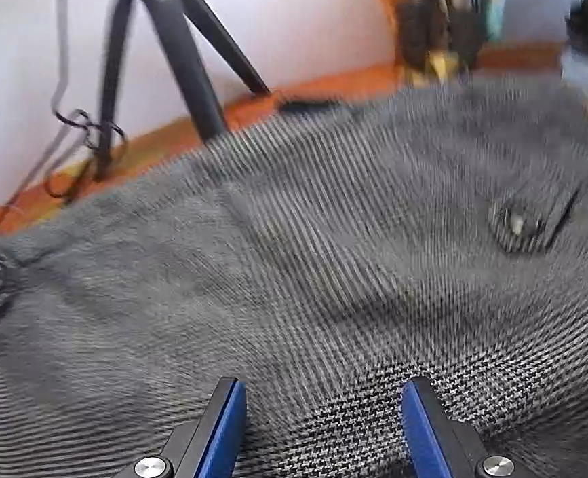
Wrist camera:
Would you say the spot at (x=390, y=341) or the spot at (x=32, y=161) is farther from the camera? Looks like the spot at (x=32, y=161).
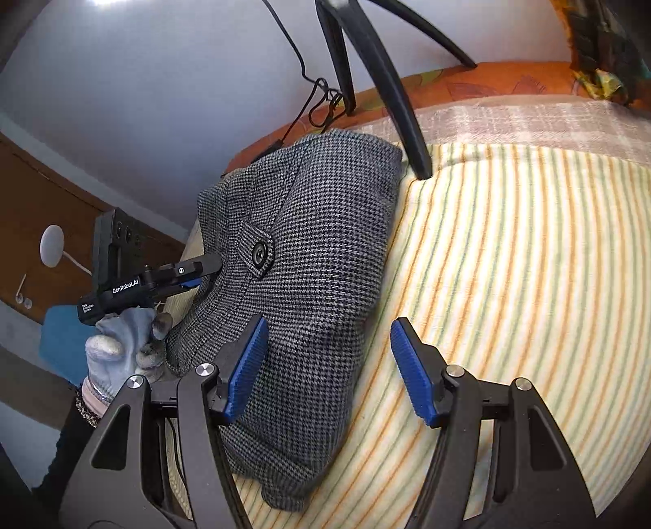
Would you say the spot at (x=107, y=243) or the spot at (x=482, y=392) is farther from the camera? Looks like the spot at (x=107, y=243).
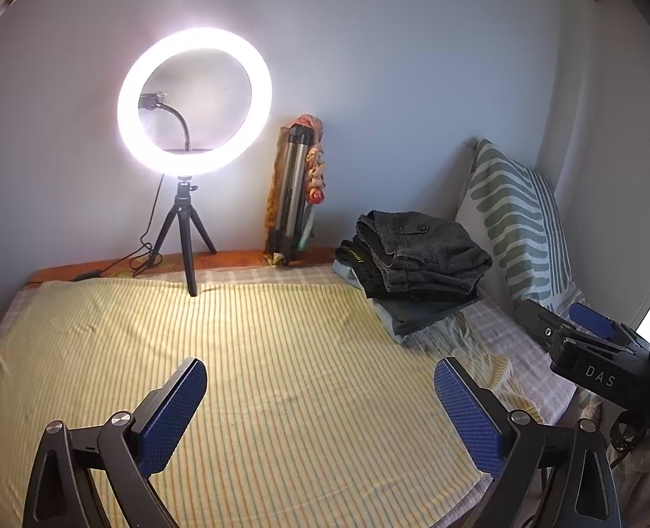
Would you say the spot at (x=449, y=442) or the spot at (x=532, y=157) is farther from the camera? Looks like the spot at (x=532, y=157).
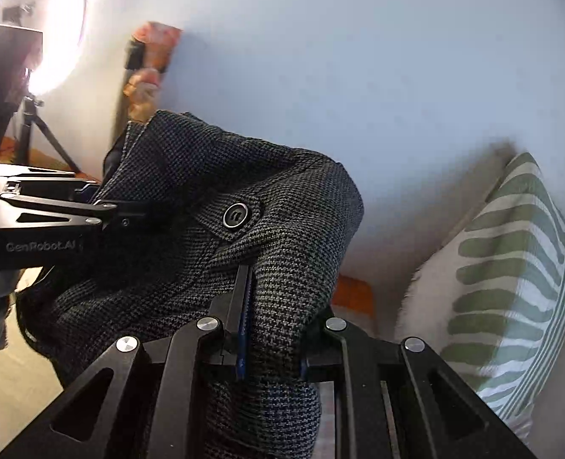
Would you say the spot at (x=365, y=310) or the spot at (x=79, y=236) is farther from the camera? Looks like the spot at (x=365, y=310).
